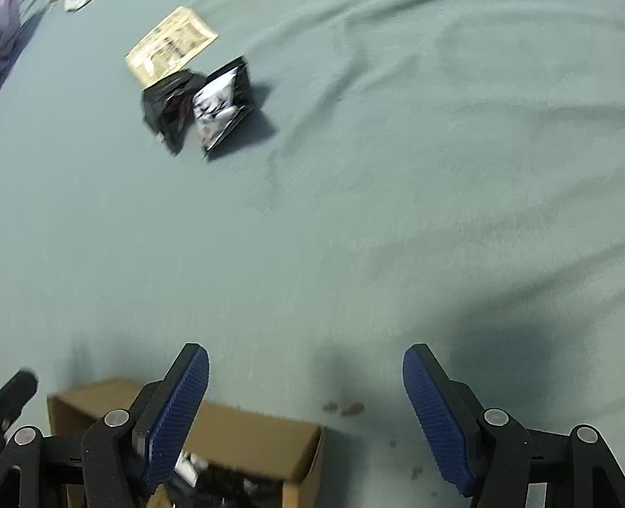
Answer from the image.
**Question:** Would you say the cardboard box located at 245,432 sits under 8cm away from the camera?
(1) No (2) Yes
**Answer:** 1

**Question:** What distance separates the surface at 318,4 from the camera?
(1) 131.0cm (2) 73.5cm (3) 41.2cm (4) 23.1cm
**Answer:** 4

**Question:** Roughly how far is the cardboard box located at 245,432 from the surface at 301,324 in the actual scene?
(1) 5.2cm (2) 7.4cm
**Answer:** 2

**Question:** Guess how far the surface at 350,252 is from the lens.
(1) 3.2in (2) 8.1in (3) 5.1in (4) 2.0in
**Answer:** 2

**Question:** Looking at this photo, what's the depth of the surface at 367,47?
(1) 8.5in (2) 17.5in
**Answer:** 1

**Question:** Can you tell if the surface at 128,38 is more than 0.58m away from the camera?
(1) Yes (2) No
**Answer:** 2

